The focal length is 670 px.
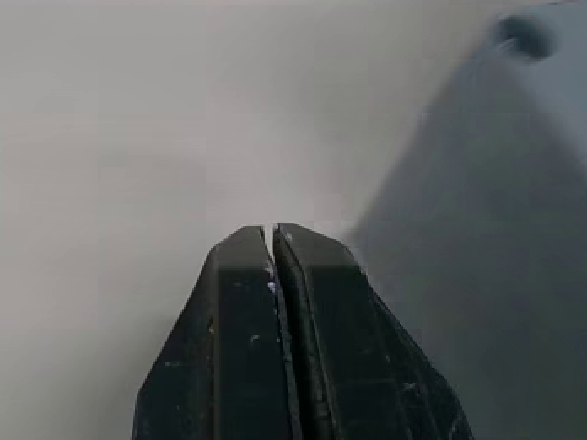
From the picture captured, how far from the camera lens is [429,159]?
95 millimetres

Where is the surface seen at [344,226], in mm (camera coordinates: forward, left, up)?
(130, -9, -1)

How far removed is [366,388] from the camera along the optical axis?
63mm

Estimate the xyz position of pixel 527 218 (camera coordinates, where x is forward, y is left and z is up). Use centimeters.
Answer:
(8.7, -2.9, 0.0)

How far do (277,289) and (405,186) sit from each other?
0.119ft

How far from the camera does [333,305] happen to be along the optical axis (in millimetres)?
71

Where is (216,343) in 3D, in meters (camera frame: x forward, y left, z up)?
(0.067, 0.008, -0.012)

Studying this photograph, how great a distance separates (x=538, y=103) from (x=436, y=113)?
14 mm

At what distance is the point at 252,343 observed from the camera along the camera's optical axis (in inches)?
2.63

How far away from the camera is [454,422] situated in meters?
0.066

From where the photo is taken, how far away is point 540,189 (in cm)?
8.4

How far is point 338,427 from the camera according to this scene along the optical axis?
2.33 inches

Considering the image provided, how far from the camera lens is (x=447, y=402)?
68mm

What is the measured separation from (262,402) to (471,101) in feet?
0.159

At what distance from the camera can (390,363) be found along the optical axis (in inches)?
2.65
